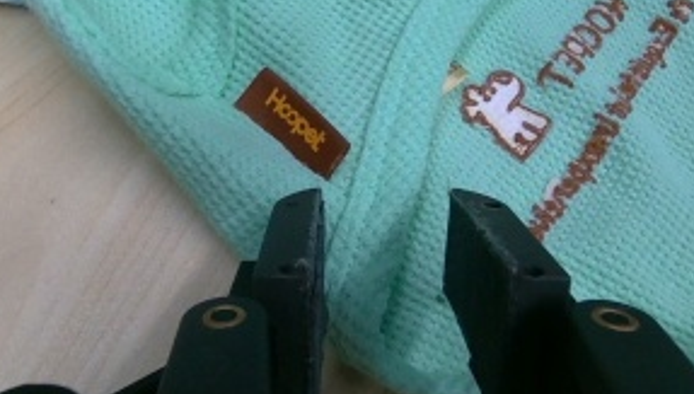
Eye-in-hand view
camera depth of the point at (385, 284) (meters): 0.10
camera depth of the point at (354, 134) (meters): 0.11
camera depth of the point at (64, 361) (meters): 0.11
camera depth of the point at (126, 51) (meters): 0.11
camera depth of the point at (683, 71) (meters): 0.15
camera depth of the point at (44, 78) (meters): 0.13
